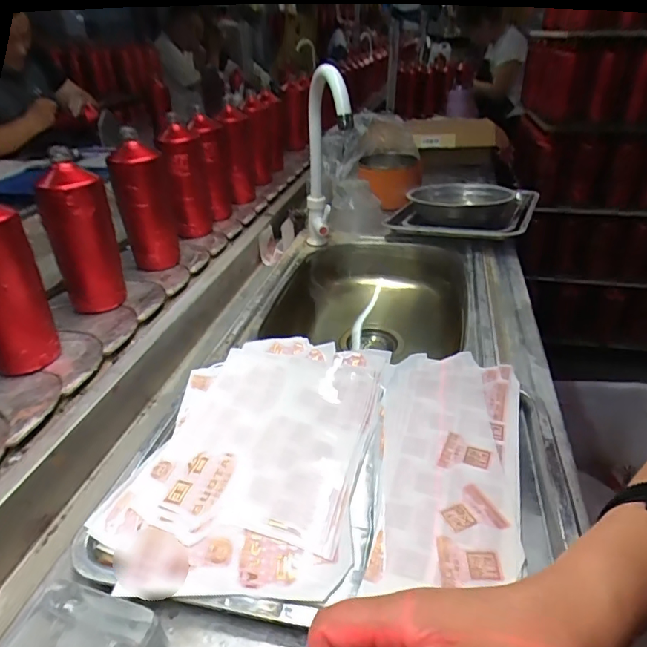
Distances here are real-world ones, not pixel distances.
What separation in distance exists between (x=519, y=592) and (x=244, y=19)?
248.3 cm

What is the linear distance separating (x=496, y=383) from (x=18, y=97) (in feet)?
5.88

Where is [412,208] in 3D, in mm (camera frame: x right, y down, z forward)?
(187, -240, 1005)

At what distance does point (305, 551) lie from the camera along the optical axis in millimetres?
382

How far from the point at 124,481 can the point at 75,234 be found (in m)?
0.36

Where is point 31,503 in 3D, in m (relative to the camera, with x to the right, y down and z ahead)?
(-0.264, 0.163, 0.435)

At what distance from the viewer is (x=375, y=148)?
1272 millimetres

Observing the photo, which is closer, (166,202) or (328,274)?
(166,202)

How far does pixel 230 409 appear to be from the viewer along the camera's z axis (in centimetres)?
53.2

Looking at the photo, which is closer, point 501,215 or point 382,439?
point 382,439

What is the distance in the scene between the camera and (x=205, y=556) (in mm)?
381

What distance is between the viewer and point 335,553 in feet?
1.25

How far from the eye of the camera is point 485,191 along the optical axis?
108.3 centimetres

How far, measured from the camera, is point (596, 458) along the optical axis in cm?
133.6

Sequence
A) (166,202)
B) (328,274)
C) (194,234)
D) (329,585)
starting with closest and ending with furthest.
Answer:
(329,585) → (166,202) → (194,234) → (328,274)

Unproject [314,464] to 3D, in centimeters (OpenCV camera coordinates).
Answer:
(-0.8, 13.4, 45.6)

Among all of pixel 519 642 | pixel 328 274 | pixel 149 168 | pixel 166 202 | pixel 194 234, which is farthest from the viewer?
pixel 328 274

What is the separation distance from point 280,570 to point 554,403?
0.34 meters

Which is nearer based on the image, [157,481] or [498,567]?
[498,567]

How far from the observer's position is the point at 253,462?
1.508 feet

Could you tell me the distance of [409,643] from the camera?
210mm

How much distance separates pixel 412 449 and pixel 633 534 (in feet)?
0.77

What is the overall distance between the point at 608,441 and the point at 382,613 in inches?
53.19
